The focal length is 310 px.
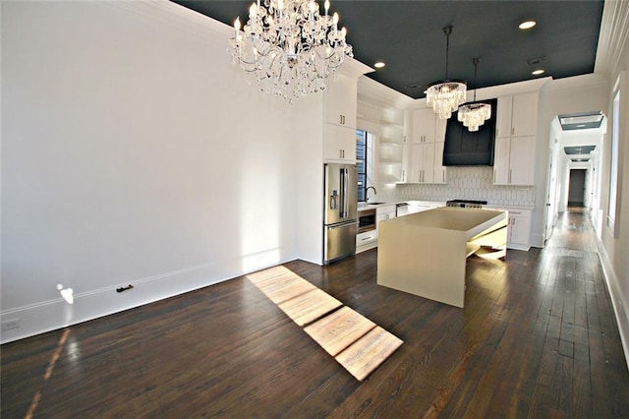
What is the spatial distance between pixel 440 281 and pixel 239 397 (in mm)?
2435

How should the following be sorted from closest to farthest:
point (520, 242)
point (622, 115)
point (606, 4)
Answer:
1. point (606, 4)
2. point (622, 115)
3. point (520, 242)

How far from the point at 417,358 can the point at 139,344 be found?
2.28m

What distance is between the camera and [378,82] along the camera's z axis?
18.7 feet

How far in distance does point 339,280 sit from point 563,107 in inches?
208

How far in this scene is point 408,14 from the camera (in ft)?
10.8

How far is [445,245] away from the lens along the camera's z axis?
3.39 meters

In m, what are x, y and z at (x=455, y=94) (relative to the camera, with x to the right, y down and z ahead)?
(1.66, -1.34, 3.62)

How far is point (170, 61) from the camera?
11.2 ft

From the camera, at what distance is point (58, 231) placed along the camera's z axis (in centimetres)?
280

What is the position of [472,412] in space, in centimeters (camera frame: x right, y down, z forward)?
(94, 121, 183)

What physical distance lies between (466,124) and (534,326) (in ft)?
9.60

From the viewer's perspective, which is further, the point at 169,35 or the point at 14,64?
the point at 169,35

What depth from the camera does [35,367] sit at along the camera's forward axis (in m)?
2.28

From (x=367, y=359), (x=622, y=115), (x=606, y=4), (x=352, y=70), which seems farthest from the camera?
(x=352, y=70)

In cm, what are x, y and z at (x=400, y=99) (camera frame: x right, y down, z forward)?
(186, -238, 668)

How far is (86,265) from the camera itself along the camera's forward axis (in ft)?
9.78

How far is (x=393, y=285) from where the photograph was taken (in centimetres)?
387

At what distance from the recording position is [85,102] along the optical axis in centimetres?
288

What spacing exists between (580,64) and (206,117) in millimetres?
5539

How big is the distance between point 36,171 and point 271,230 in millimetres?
2792

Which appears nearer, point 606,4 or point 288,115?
point 606,4

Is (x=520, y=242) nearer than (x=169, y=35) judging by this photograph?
No
